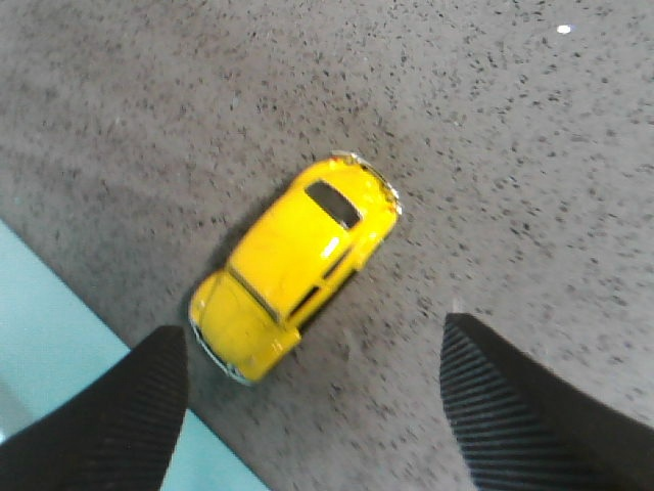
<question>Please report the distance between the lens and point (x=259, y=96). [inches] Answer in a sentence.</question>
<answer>I'd estimate 9.9 inches.</answer>
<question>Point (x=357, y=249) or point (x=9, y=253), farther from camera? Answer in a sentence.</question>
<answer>That would be point (x=9, y=253).</answer>
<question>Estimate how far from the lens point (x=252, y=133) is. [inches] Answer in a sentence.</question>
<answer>Its depth is about 9.8 inches.</answer>
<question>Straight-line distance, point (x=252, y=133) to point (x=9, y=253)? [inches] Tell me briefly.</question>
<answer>Roughly 5.8 inches.</answer>
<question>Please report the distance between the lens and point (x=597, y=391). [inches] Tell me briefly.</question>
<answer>Approximately 8.0 inches.</answer>
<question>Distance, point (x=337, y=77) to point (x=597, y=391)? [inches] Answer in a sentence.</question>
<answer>It comes to 7.0 inches.</answer>
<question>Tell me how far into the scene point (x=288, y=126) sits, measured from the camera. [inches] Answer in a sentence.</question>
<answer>Its depth is about 9.7 inches.</answer>
